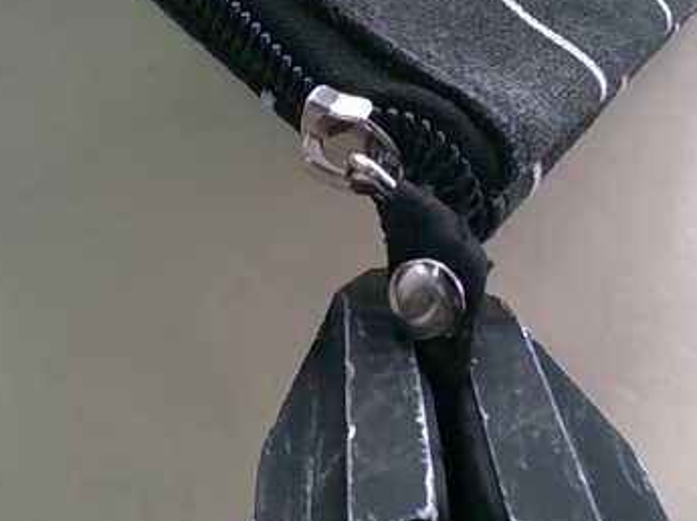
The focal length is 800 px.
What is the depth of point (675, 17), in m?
0.145
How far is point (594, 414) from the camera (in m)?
0.069
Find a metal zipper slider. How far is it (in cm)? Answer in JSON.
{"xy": [350, 152], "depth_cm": 8.9}
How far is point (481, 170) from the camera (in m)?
0.092
